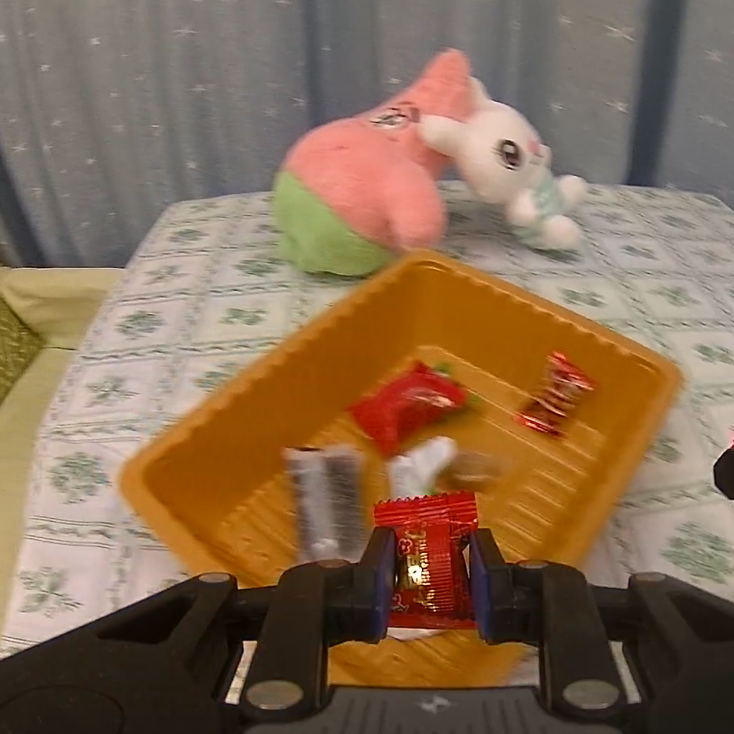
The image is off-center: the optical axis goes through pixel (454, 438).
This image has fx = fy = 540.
Compute the position of the red-wrapped candy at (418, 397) relative to the camera in metres. Axis convention: x right, y down, z forward. -0.010, -0.007, 0.338
